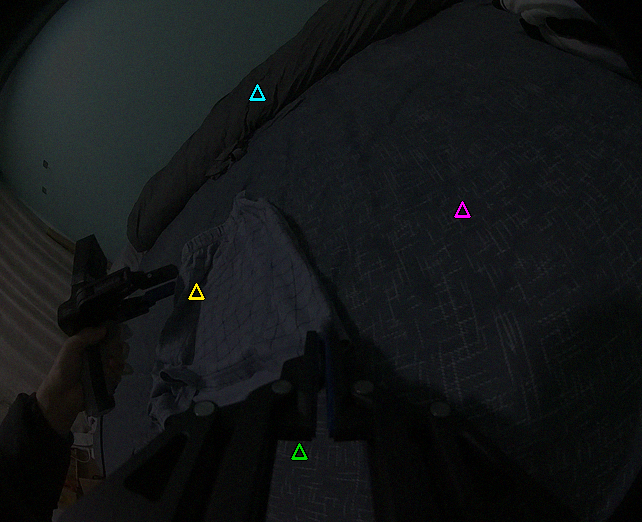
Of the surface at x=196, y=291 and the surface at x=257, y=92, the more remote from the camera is the surface at x=257, y=92.
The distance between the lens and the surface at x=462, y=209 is 12.0 centimeters.
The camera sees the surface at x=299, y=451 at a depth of 11.6 centimeters.
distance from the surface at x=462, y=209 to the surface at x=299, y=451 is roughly 16.6 centimeters
